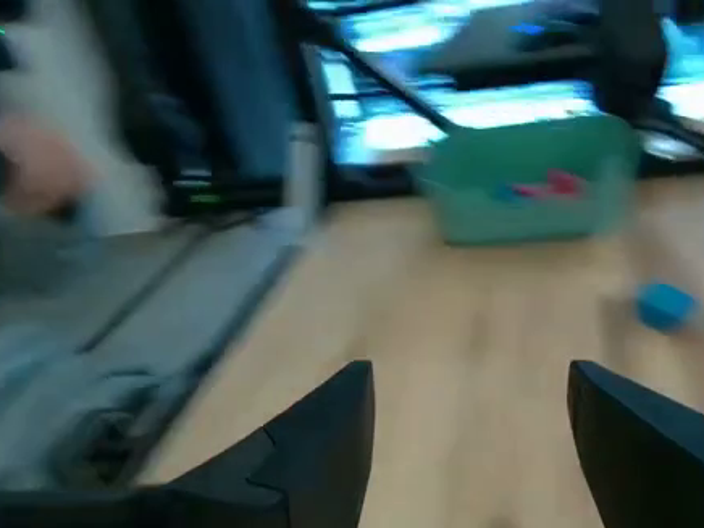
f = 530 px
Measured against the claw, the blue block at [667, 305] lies right.
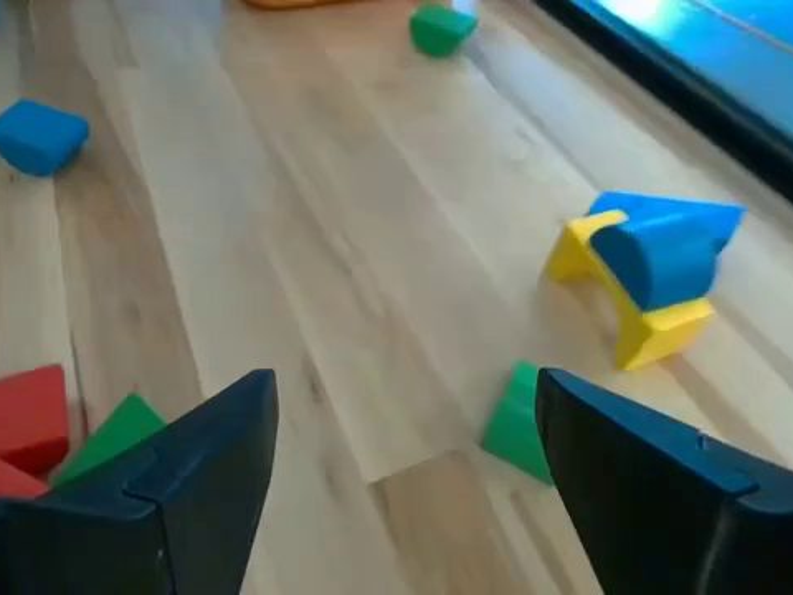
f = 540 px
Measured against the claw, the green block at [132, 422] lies left.
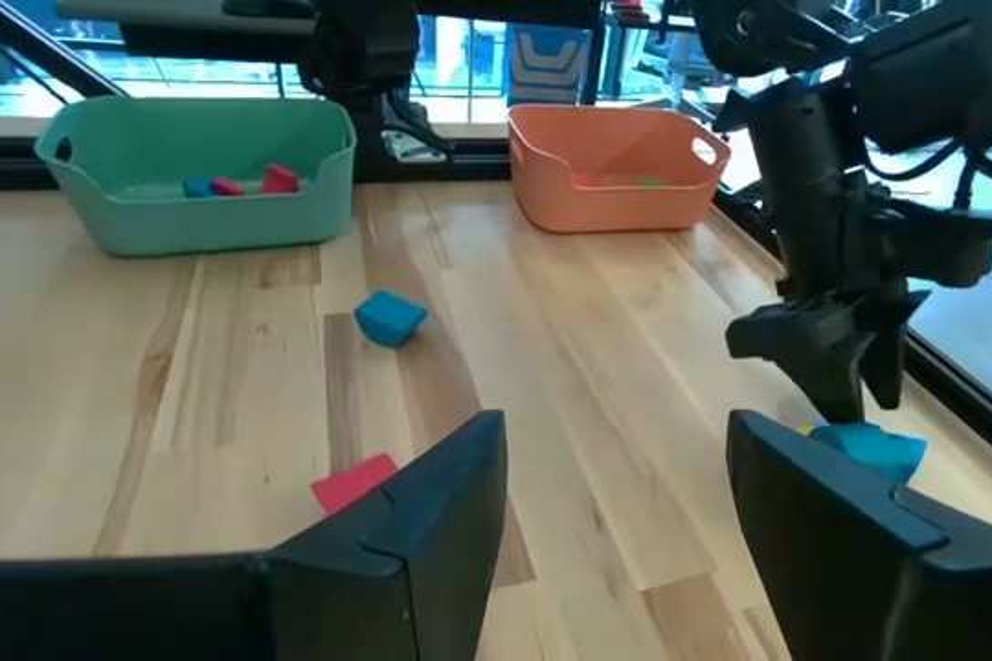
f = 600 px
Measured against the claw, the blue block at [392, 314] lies left.
